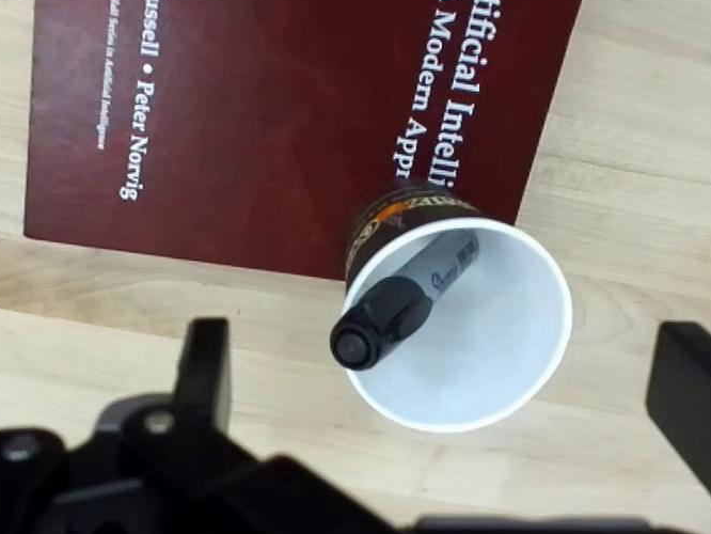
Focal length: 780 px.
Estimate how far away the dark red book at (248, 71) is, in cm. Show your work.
Physical size ~ 24.0 cm
Edges: (35, 61), (554, 86)
Size in the image = sqrt((554 - 35)**2 + (86 - 61)**2) = 520 px
Distance = focal length * physical size / size in the image = 780 * 24.0 / 520 = 36.0 cm
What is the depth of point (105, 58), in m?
0.354
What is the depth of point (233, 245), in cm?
39.1
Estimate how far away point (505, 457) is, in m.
0.495
